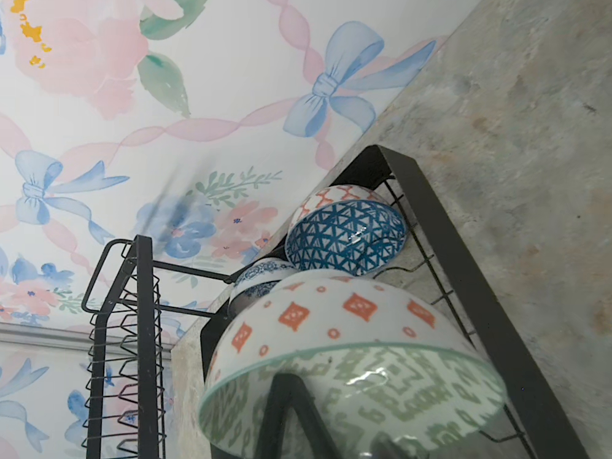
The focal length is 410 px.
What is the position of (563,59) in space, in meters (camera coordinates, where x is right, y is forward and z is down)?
(0.194, 0.409, -0.127)

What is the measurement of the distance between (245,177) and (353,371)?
40.6 cm

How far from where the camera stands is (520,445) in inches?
14.47

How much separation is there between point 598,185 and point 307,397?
0.892ft

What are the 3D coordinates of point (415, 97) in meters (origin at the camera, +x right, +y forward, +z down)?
(0.111, 0.516, -0.138)

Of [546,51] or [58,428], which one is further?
[58,428]

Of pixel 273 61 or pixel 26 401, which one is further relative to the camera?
pixel 26 401

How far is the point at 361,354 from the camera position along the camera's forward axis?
0.227m

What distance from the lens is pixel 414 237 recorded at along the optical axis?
17.54 inches

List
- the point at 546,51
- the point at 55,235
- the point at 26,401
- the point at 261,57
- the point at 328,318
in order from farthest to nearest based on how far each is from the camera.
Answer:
the point at 26,401
the point at 55,235
the point at 261,57
the point at 546,51
the point at 328,318

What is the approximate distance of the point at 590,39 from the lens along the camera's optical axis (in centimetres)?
39.8

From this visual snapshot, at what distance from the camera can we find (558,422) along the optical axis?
0.322m

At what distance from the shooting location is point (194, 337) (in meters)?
0.837

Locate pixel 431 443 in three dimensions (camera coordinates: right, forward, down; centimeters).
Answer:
(5.5, 22.4, 9.6)

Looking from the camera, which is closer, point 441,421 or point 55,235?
point 441,421

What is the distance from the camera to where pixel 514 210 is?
1.349ft

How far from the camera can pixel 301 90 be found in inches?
20.30

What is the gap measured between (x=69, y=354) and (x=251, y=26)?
29.23 inches

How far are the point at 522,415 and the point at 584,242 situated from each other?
0.440ft

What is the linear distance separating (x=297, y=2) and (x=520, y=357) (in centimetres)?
34.8

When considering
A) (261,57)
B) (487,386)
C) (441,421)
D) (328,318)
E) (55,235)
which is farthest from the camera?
(55,235)

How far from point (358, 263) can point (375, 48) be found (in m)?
0.226

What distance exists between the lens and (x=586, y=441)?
13.52 inches
